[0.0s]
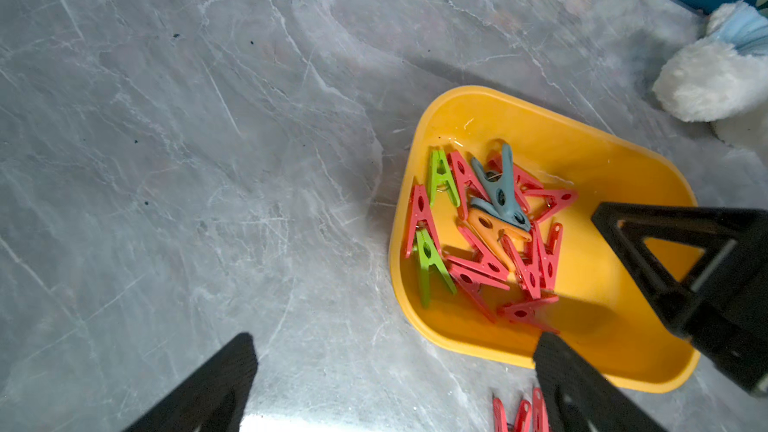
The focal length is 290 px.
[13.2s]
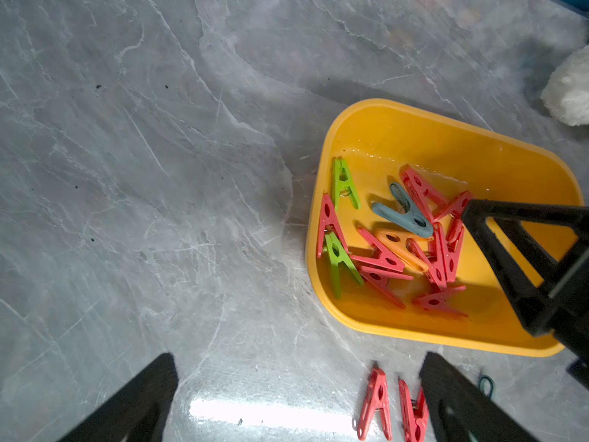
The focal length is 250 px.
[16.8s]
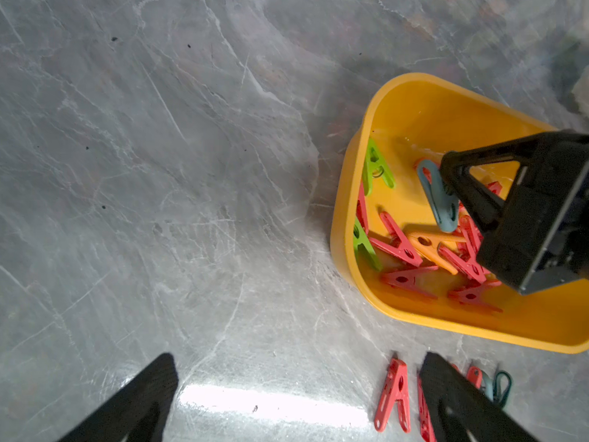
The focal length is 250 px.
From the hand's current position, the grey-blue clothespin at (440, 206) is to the right.
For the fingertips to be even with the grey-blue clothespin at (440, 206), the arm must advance 12 cm.
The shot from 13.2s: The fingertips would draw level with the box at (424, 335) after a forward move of 7 cm.
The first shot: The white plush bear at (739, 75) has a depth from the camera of 27 cm.
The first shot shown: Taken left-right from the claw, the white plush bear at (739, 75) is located 31 cm right.
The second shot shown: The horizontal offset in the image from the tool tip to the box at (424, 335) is 9 cm right.
